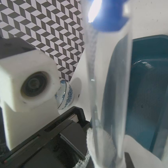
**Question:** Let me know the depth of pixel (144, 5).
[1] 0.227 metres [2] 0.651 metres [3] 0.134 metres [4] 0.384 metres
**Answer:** 4

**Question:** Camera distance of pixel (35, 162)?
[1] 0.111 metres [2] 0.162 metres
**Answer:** 1

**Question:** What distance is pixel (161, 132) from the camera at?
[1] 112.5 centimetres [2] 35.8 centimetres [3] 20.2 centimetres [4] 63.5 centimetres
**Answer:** 3

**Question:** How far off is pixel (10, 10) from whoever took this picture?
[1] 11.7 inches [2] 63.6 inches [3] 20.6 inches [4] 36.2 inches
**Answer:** 3

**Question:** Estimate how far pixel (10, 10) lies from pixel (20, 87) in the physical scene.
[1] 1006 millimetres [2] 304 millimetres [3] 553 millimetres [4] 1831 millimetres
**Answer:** 3

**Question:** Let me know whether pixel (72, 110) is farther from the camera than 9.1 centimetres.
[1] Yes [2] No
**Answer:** 1

